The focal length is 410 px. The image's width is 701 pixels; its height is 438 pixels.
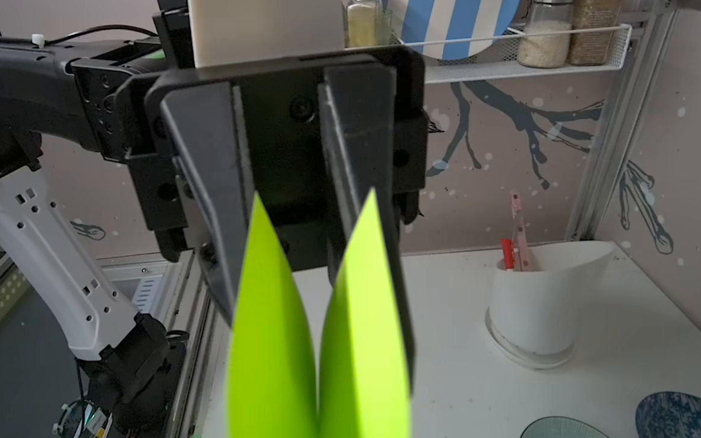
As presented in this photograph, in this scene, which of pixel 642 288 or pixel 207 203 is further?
pixel 642 288

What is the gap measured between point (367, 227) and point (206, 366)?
0.592 metres

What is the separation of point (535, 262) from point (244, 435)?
0.616m

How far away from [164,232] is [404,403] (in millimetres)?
120

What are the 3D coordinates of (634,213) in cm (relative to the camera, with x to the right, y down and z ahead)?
(48.7, -1.0, 75.3)

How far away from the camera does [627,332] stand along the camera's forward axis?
0.634 meters

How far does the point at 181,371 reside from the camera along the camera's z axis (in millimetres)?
573

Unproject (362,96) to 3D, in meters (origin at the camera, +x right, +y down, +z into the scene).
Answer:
(0.003, -0.033, 0.115)

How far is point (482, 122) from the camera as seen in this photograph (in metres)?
0.727

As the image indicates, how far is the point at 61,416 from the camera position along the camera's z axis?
0.514 metres

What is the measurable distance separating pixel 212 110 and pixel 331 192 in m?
0.040

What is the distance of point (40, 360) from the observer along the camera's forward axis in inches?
23.00

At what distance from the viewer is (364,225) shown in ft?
0.257

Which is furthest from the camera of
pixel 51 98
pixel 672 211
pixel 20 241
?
pixel 672 211

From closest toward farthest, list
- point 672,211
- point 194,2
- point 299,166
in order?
point 194,2, point 299,166, point 672,211

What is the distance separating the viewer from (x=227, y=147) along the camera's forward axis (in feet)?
0.338

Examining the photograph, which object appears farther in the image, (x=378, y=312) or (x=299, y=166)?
(x=299, y=166)

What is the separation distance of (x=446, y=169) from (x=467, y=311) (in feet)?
0.798

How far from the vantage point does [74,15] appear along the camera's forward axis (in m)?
0.549

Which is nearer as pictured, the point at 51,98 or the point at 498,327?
the point at 51,98

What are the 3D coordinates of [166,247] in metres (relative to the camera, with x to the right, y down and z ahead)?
(-0.073, 0.010, 0.155)

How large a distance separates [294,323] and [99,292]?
429 mm

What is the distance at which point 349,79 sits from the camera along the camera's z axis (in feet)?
0.389
